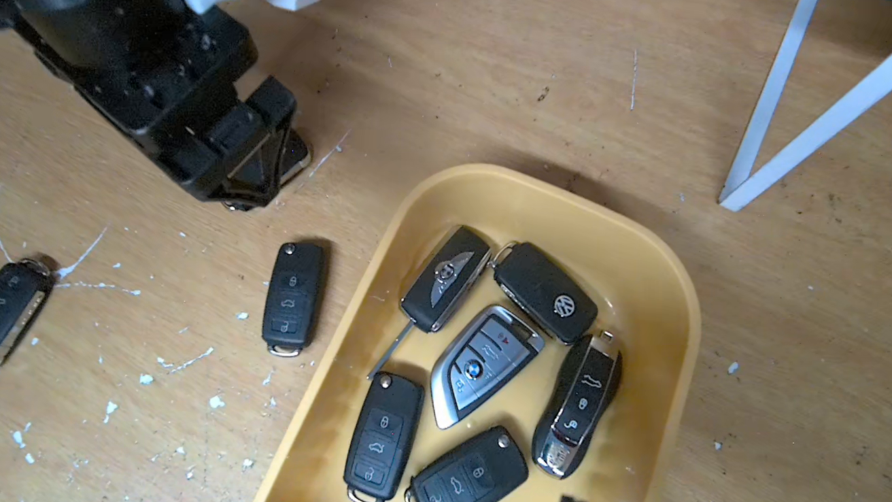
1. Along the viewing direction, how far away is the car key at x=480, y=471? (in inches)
about 10.0 inches
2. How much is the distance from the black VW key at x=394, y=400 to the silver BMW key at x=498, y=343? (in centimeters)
about 7.0 centimeters
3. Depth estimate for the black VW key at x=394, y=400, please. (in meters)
about 0.269 meters
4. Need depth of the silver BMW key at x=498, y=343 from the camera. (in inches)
about 10.9 inches
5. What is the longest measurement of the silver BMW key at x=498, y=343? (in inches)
about 2.9 inches
